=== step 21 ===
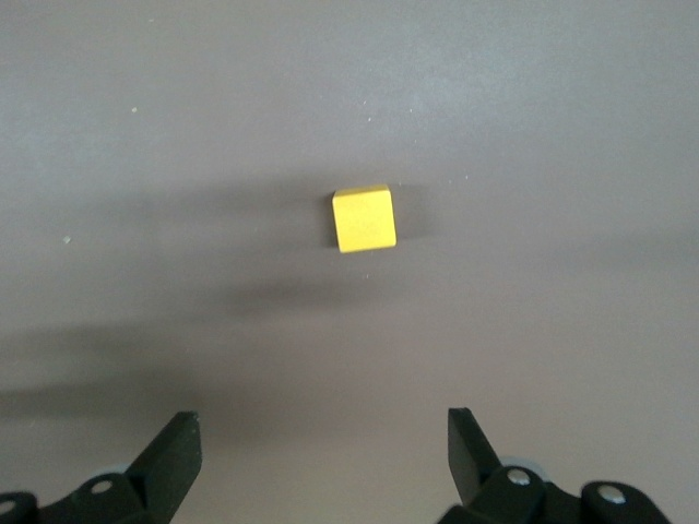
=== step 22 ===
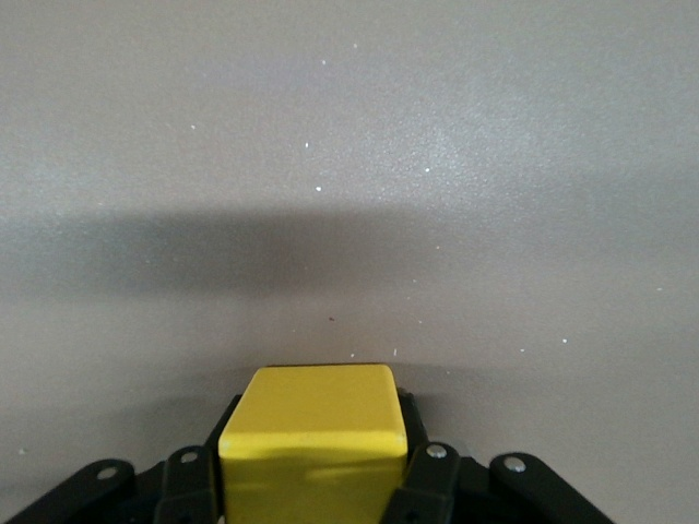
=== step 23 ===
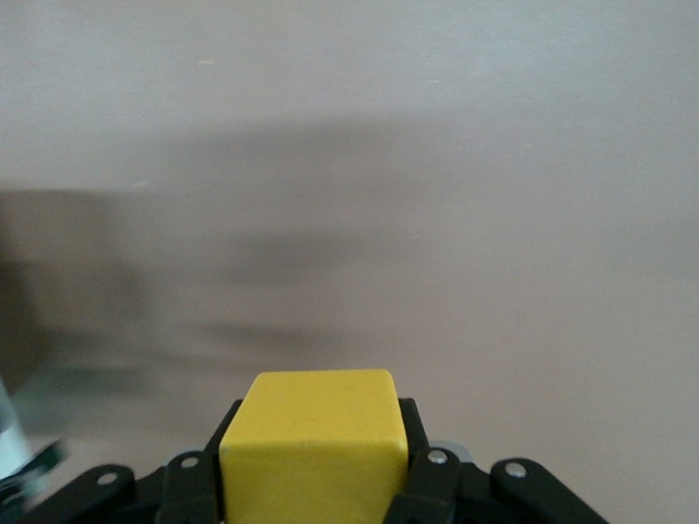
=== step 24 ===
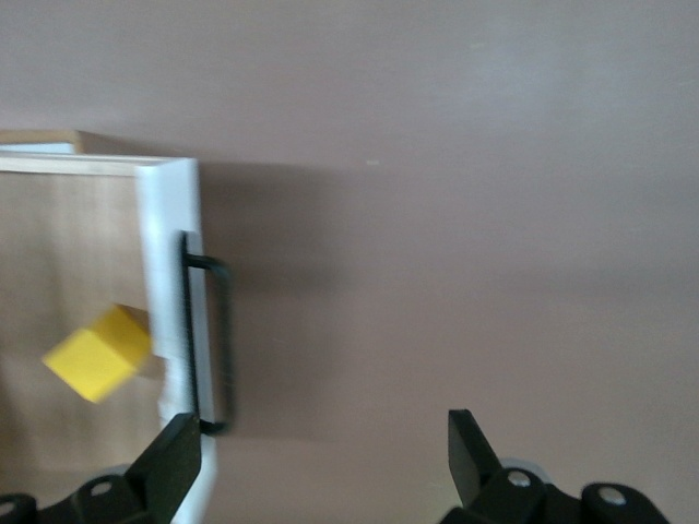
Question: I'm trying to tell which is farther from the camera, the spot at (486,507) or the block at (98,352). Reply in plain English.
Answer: I think the block at (98,352).

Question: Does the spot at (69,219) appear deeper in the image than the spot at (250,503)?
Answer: no

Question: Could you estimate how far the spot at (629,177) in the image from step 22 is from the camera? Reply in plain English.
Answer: Somewhere near 148 mm.

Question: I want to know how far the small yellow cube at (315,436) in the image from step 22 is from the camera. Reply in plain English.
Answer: Roughly 108 mm.

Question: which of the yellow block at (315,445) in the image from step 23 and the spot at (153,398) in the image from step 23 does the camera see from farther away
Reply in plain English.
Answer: Probably the spot at (153,398) in the image from step 23.

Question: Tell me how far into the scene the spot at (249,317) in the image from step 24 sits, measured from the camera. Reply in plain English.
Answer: The spot at (249,317) in the image from step 24 sits about 508 mm away.

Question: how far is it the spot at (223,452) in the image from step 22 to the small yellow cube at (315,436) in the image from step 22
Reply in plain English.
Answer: Looks like 24 mm.

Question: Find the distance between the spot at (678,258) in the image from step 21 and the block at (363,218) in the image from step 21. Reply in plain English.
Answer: Estimated: 319 mm.

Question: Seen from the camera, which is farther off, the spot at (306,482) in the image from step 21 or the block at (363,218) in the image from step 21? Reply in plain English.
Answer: The spot at (306,482) in the image from step 21 sits farther back.

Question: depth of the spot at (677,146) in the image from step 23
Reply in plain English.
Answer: Approximately 379 mm.

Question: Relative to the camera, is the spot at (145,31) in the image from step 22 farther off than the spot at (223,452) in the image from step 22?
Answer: yes

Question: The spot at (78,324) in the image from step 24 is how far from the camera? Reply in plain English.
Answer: Approximately 376 mm.

